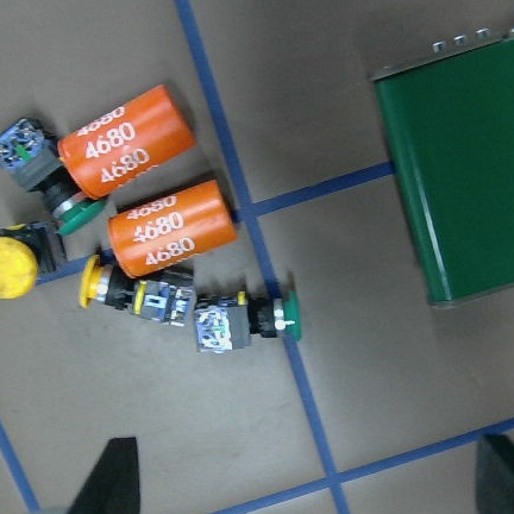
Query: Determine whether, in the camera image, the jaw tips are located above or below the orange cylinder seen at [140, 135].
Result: The jaw tips appear below the orange cylinder seen at [140, 135] in the camera image.
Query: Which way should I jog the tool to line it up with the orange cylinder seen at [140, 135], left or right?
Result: Left, that's it.
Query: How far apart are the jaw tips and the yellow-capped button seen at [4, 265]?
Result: Something like 250 millimetres.
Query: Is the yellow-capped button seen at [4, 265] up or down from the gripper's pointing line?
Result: You'd move up.
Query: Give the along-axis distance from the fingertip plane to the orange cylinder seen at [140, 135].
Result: Still 207 millimetres.
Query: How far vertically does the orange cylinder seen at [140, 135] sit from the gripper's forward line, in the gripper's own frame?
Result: That's 107 millimetres up, gripper frame.
